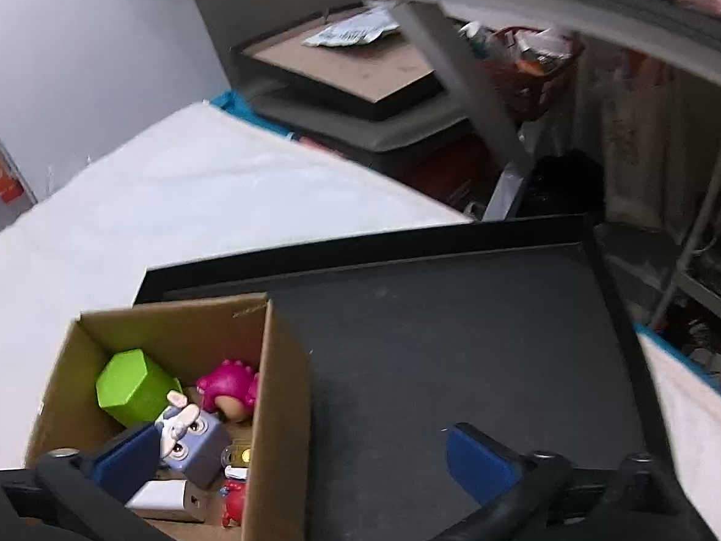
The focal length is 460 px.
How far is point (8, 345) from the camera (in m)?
0.452
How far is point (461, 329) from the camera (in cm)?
32.3
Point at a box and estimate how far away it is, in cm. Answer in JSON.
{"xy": [189, 335], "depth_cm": 29.6}
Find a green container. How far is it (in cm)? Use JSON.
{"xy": [135, 386], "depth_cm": 28.5}
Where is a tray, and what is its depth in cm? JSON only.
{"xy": [501, 327], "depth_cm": 31.5}
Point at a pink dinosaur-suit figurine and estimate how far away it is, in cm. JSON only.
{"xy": [230, 391], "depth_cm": 29.4}
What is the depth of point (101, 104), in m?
1.370
